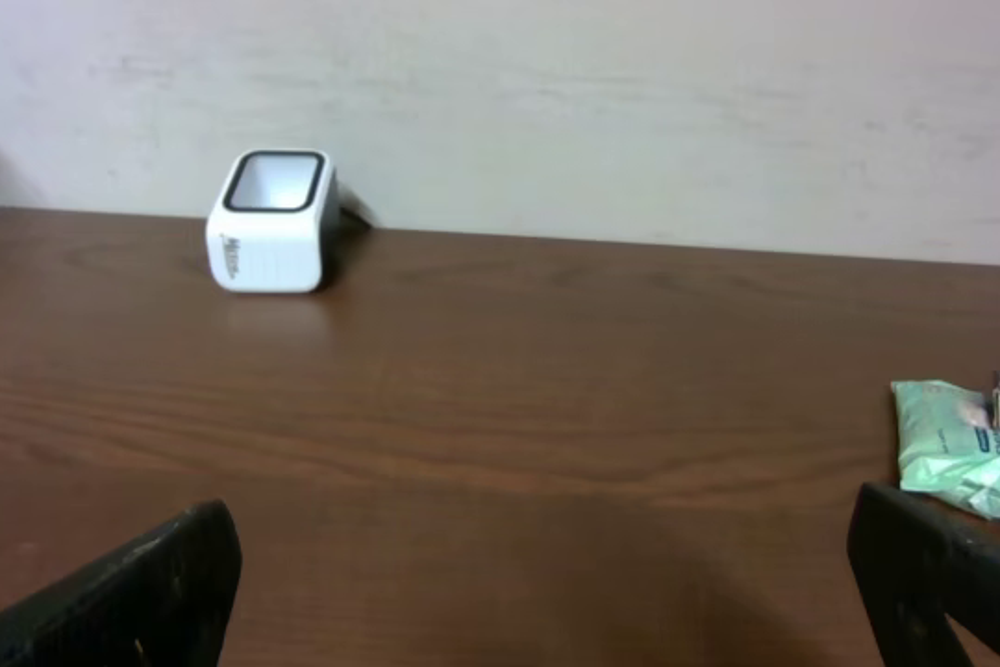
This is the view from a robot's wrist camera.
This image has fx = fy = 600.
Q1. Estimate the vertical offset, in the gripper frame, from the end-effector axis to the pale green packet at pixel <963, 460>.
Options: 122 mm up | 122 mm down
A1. 122 mm down

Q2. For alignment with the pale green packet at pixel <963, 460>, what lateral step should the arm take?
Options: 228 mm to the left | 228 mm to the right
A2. 228 mm to the right

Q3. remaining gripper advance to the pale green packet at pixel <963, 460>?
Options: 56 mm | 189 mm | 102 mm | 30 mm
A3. 189 mm

